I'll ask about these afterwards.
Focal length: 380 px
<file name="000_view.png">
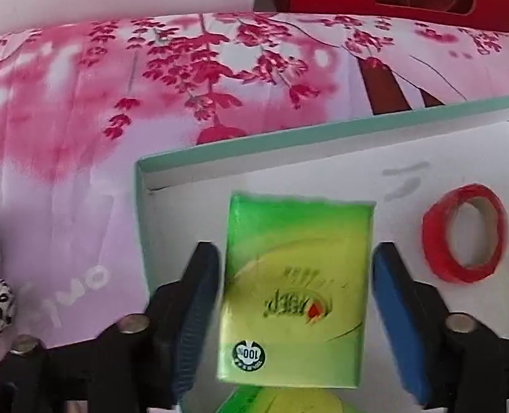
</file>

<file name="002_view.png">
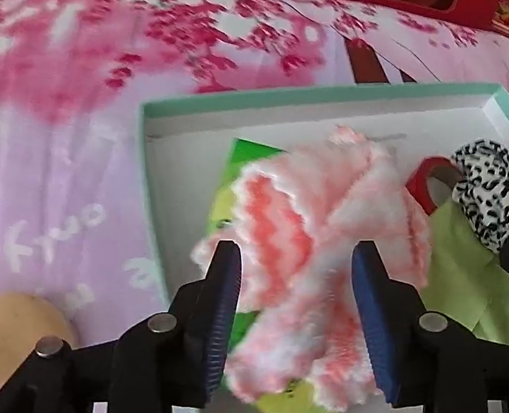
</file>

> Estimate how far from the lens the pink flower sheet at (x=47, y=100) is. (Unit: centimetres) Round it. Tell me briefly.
Maybe 21 cm.
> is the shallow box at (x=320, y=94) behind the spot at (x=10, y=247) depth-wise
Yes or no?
yes
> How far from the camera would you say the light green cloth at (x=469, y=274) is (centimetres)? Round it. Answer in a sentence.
It's 19 cm away.
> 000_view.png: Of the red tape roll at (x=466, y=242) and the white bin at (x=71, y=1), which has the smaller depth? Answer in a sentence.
The red tape roll is nearer the lens.
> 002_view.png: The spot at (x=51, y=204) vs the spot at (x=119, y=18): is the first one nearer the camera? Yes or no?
yes
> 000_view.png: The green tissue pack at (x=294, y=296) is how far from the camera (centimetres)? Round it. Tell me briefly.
Roughly 12 cm.
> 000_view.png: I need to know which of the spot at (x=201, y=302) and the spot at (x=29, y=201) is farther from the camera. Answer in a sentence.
The spot at (x=29, y=201) is further away.
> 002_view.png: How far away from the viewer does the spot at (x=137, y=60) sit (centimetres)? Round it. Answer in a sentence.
It's about 24 cm away.
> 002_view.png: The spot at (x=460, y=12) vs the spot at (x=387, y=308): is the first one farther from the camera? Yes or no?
yes
